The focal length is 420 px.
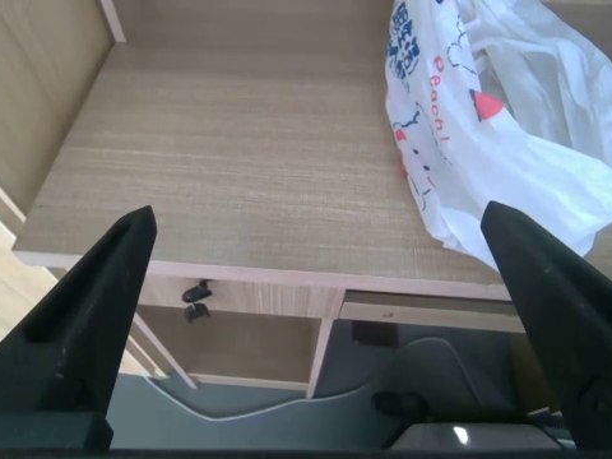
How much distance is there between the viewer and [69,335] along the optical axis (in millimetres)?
78

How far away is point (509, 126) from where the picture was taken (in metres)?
0.291

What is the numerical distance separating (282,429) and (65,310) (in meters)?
0.901

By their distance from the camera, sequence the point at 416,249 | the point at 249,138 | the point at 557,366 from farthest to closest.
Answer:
the point at 249,138 → the point at 416,249 → the point at 557,366

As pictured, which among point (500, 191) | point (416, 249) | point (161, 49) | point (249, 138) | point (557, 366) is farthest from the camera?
point (161, 49)

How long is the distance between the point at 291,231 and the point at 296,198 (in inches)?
1.47

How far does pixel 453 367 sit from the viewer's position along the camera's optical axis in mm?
977

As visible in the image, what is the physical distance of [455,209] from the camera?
0.347 m

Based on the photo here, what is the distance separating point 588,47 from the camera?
1.387ft

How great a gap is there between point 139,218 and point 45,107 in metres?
0.387

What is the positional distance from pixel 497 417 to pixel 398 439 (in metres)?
0.221

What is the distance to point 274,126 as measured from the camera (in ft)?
1.462

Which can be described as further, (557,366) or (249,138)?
(249,138)

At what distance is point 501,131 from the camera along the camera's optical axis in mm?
295

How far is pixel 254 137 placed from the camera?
43.6cm

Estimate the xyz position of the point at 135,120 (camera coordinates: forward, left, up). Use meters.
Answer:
(0.439, 0.182, 0.116)

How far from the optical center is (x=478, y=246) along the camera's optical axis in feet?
1.137

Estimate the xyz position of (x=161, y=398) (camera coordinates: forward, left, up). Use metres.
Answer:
(0.905, 0.323, -0.375)

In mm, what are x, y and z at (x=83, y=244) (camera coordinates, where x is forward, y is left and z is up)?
(353, 194, -13)

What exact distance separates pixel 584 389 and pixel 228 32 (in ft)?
1.819

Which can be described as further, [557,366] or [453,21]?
[453,21]

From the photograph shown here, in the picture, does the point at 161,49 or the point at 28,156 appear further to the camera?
the point at 161,49

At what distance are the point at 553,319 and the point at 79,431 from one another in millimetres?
99
